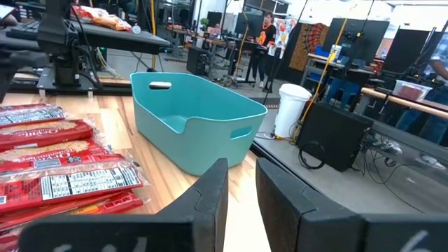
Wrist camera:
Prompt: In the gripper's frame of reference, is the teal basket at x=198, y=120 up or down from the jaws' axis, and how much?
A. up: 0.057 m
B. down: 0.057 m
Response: B

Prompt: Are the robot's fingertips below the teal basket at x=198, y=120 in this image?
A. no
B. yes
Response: B

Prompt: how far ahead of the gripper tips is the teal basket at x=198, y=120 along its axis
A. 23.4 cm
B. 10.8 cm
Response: A

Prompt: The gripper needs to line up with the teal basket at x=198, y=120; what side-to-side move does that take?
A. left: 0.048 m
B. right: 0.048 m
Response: A

